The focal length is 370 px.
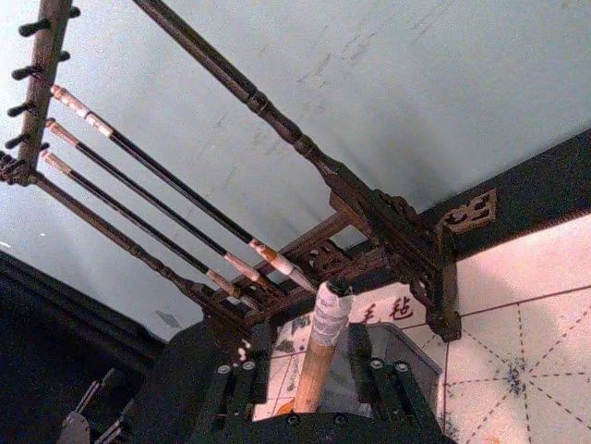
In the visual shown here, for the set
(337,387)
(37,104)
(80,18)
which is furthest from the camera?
(80,18)

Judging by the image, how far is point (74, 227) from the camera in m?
0.678

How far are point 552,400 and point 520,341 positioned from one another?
3.7cm

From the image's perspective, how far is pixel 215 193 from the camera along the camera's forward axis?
0.479 metres

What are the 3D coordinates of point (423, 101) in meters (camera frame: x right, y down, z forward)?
(0.111, -0.103, 0.308)

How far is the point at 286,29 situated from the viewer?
0.982ft

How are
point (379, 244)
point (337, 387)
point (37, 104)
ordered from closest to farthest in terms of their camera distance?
point (337, 387) < point (379, 244) < point (37, 104)

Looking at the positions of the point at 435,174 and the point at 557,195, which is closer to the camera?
the point at 557,195

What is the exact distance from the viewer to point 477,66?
0.905 feet

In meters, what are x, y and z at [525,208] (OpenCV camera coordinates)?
(0.177, -0.011, 0.275)

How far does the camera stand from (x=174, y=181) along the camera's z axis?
284 millimetres

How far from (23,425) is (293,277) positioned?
0.860 meters

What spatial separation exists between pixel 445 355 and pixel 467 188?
177 millimetres

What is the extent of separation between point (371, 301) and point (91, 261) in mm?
648

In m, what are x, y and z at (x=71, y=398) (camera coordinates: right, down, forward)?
(-0.527, 0.417, 0.856)

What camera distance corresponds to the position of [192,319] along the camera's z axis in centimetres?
82.2

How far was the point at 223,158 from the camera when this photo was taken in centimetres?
42.9

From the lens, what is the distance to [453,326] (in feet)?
0.811

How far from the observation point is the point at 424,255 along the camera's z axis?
0.879ft

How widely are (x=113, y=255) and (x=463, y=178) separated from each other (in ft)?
2.116

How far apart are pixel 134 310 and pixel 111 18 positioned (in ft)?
2.377

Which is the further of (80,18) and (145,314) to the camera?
(145,314)

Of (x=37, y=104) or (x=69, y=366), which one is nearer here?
(x=37, y=104)
